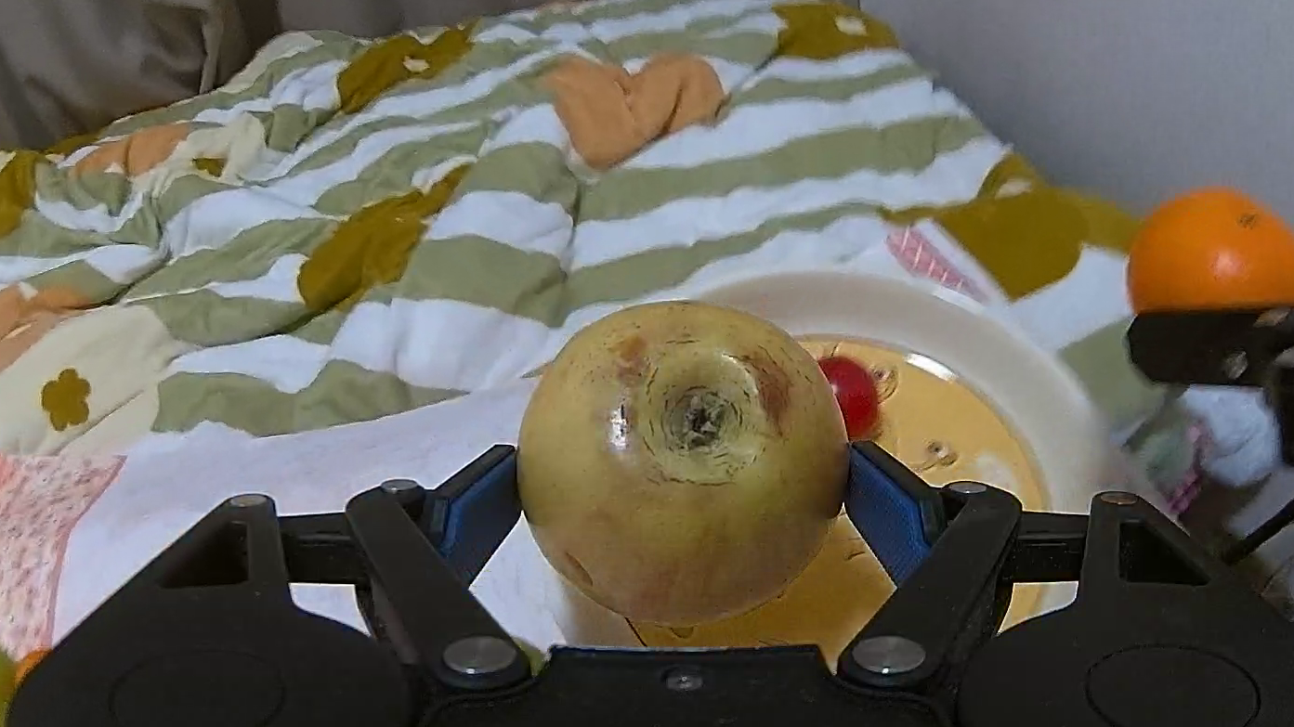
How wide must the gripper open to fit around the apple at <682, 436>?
about 63 mm
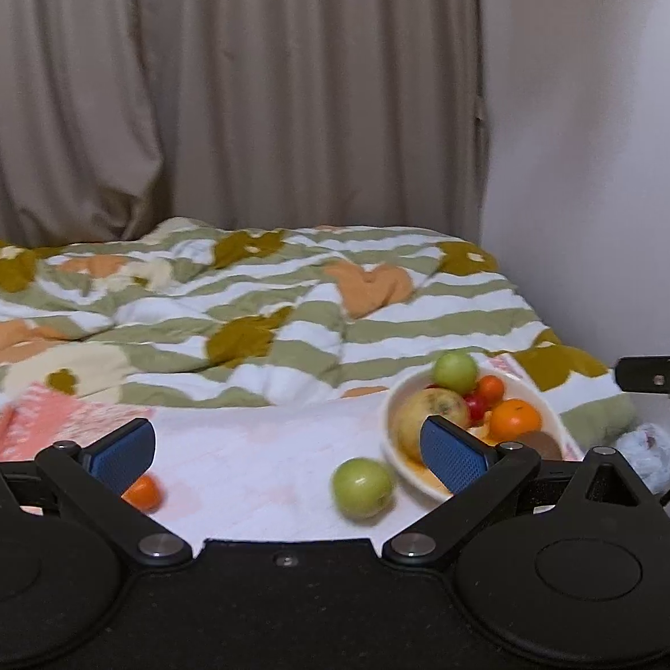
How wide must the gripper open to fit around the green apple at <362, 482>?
about 52 mm
